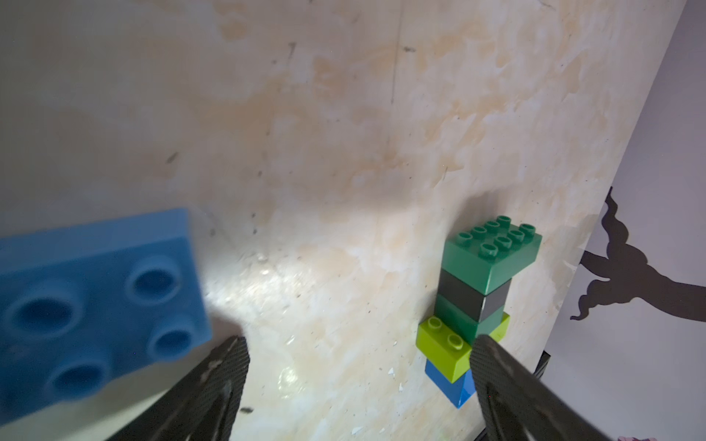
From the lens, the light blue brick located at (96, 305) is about 5.3 cm away.
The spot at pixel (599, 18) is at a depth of 19.0 cm.
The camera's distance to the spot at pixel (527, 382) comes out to 7.0 cm.
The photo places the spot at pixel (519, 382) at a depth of 7.0 cm.
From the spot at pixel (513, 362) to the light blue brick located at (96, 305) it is 11.1 cm.
